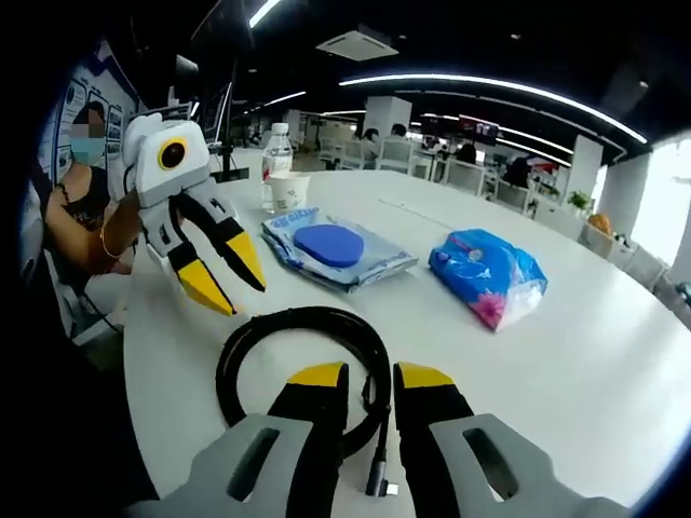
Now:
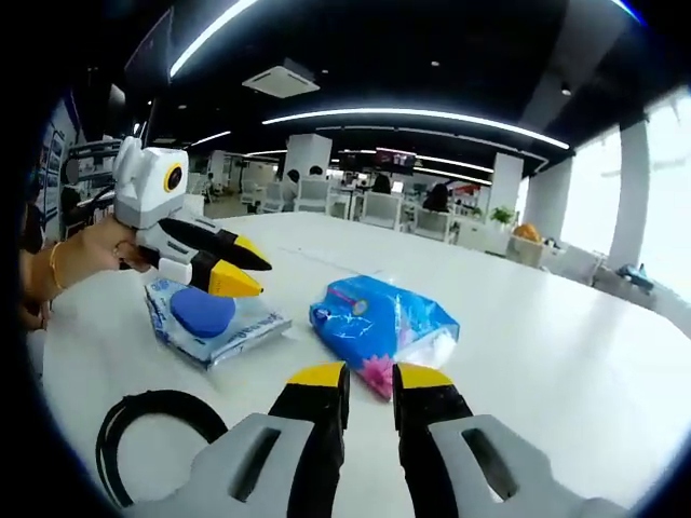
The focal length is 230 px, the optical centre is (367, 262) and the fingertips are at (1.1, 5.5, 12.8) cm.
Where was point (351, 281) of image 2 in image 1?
[468, 232]
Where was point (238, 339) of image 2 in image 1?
[379, 267]
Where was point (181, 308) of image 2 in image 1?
[308, 242]
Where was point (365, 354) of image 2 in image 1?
[481, 290]
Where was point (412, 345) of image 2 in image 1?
[518, 286]
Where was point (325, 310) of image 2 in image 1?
[446, 253]
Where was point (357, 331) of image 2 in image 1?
[474, 273]
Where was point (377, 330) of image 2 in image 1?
[491, 273]
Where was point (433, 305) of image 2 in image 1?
[532, 262]
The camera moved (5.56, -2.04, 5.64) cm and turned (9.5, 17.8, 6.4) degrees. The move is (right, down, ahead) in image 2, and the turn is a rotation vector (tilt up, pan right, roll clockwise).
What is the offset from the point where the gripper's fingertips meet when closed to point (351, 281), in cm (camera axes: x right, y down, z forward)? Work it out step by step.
Same point in image 1: (468, 232)
Lens distortion: too large to triangulate
Estimated depth ≈ 25.7 cm
Right of the camera = (x − centre x) × depth ÷ focal length = (351 − 367) × 25.7 ÷ 230 = -1.8 cm
Down from the camera = (y − centre y) × depth ÷ focal length = (281 − 262) × 25.7 ÷ 230 = 2.1 cm
Offset = (right, down, depth) − fingertips = (-1.8, 2.1, 25.7) − (1.1, 5.5, 12.8) = (-2.9, -3.4, 12.9) cm
Between the fingers? no
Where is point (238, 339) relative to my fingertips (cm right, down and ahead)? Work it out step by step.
Same point in image 1: (379, 267)
Lens distortion: too large to triangulate
Estimated depth ≈ 17.5 cm
Right of the camera ≈ -11.7 cm
Down from the camera ≈ 6.9 cm
Offset = (right, down, depth) − fingertips = (-11.7, 6.9, 17.5) − (1.1, 5.5, 12.8) = (-12.8, 1.4, 4.7) cm
Between the fingers? no
